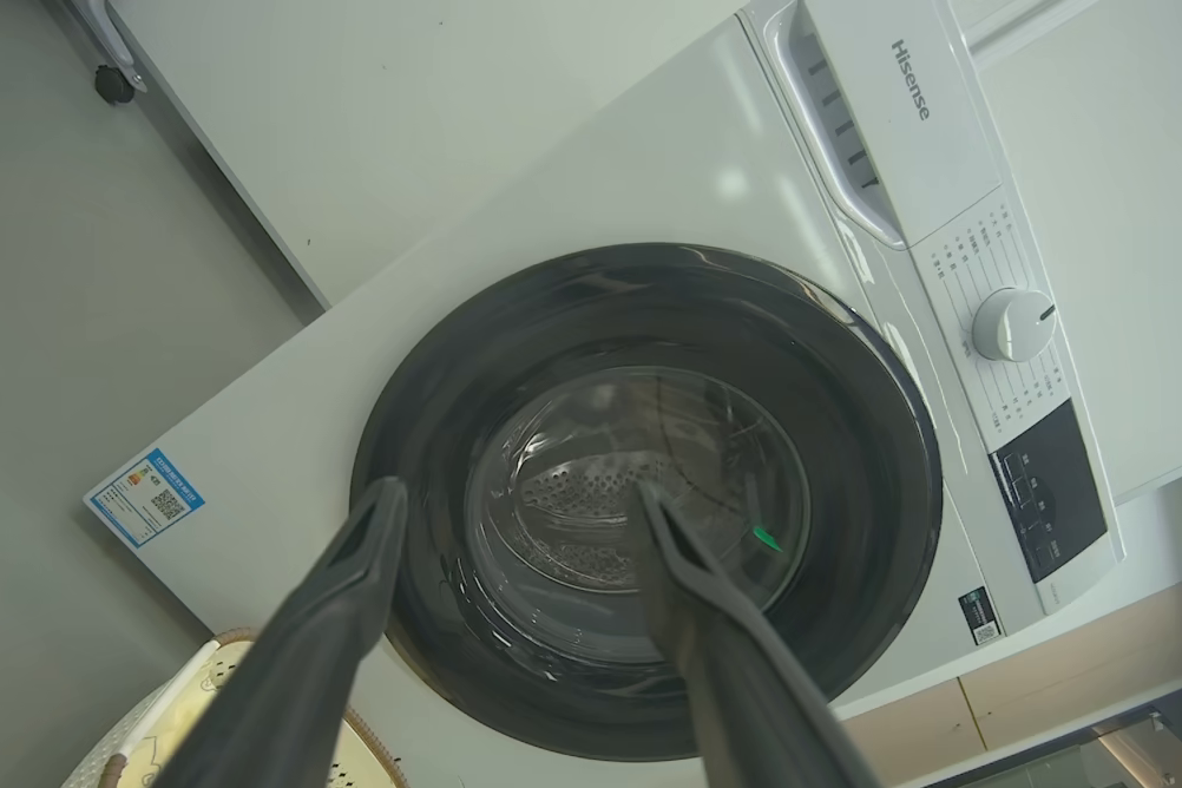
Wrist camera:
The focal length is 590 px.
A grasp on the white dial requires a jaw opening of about 6.2 cm.
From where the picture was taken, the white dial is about 42.3 cm away.
